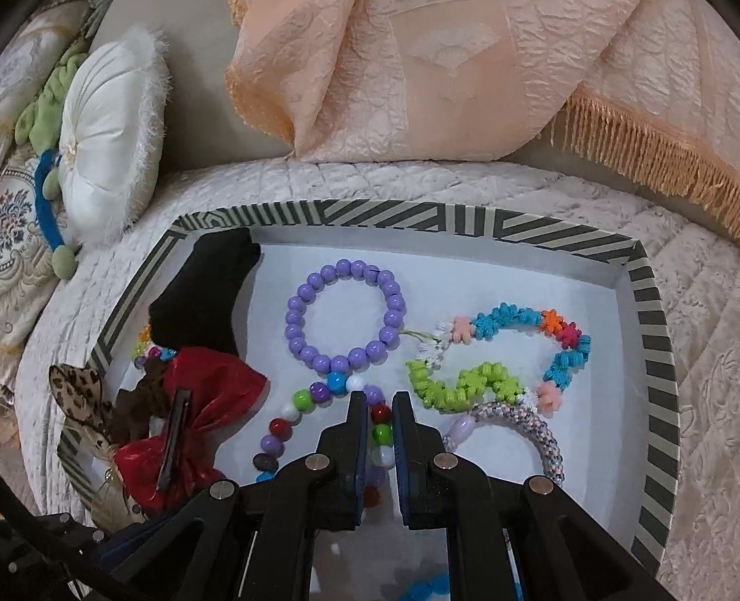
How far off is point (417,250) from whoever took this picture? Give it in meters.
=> 0.175 m
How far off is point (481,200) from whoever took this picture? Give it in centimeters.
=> 20.4 cm
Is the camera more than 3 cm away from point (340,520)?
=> Yep
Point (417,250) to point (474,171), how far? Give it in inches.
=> 4.3 in
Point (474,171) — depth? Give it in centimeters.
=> 22.6 cm
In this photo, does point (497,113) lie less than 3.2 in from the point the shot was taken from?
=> Nope
